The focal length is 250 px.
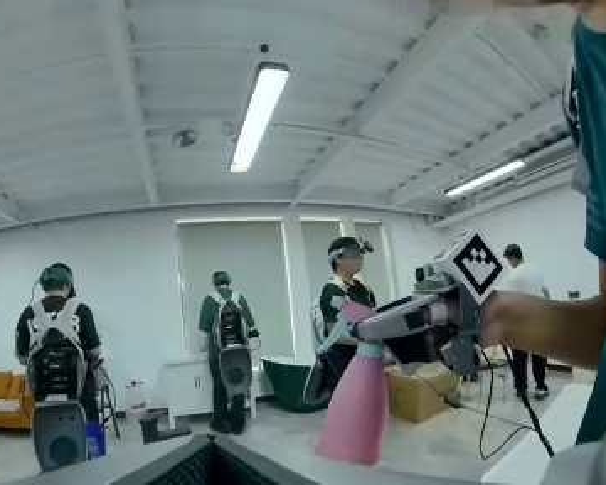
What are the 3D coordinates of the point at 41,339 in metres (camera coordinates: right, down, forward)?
(-1.300, 0.427, 0.771)

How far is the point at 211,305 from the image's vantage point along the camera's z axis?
95.11 inches

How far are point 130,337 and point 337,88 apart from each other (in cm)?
351.3

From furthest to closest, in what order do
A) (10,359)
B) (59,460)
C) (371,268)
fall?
(371,268) → (10,359) → (59,460)

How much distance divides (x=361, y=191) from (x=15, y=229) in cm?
536.1

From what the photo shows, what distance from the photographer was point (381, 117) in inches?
95.33

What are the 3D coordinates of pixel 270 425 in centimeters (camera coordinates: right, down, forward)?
(-25.1, 198.1, 233.0)

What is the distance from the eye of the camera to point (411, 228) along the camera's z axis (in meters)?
5.14

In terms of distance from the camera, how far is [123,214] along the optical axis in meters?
2.96

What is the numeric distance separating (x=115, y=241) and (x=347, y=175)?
339.1 cm

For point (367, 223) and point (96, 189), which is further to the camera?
point (367, 223)

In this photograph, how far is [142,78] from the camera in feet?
5.09

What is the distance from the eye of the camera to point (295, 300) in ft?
12.12

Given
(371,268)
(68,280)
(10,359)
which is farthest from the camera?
(371,268)

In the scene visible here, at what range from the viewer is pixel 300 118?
2.55 m

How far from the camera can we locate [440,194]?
4953 mm

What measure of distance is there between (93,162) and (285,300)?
302.4 cm

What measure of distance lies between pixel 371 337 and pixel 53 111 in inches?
100.73

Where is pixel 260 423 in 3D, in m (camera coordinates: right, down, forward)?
(-0.372, 1.997, 2.354)

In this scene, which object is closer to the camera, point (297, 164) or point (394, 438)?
point (394, 438)

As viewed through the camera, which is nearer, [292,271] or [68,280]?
[68,280]

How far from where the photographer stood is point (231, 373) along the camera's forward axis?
2.15 metres

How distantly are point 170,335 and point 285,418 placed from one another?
5.869ft
